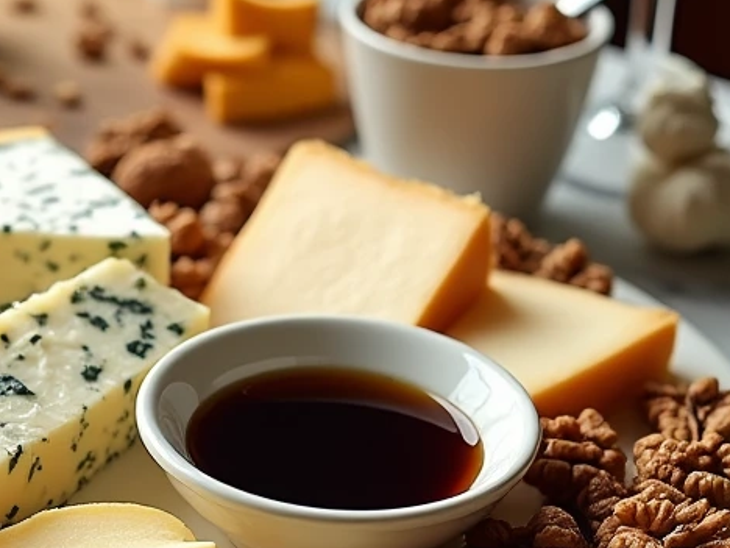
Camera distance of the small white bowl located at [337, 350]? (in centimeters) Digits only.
68.9
